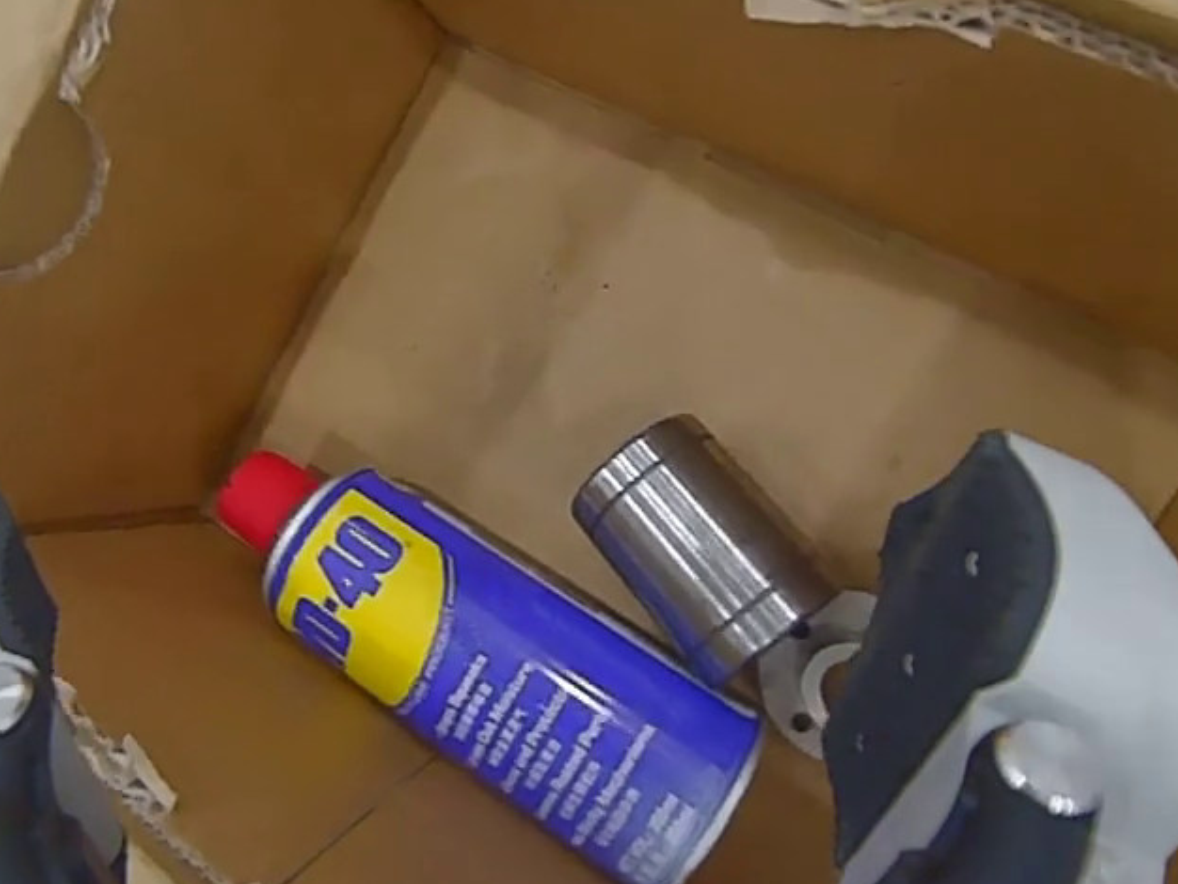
1. I'm curious how long the spray can is. Give it in millimeters.
191 millimetres
2. Give an estimate of the overall length of the metal cylinder seen at 712,559. Give it in millimeters.
68 millimetres
3. I need the width of the metal cylinder seen at 712,559. Give it in millimeters.
47 millimetres
